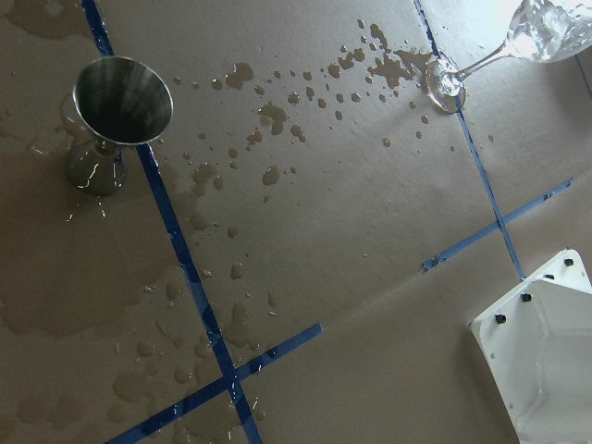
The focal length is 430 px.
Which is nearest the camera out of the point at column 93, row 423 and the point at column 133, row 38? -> the point at column 93, row 423
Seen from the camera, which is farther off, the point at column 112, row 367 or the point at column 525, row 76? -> the point at column 525, row 76
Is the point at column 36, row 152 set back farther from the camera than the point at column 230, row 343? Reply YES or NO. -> NO
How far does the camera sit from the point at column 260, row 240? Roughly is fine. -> 37 centimeters
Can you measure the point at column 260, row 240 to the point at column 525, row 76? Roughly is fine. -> 53 centimeters
